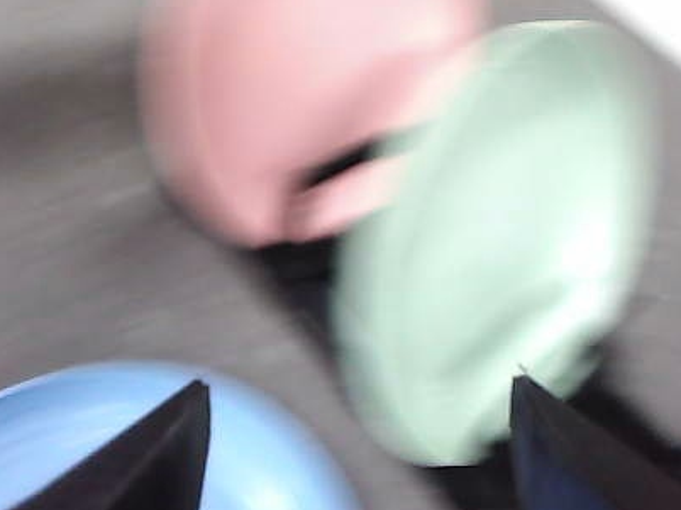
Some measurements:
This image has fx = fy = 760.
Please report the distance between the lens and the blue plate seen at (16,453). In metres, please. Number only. 0.326
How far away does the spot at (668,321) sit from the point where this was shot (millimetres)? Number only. 465
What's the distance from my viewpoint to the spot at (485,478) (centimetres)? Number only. 34.4
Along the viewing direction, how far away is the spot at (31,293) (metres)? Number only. 0.372
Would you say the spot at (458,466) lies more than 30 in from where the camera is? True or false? false
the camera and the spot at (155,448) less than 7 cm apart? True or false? false
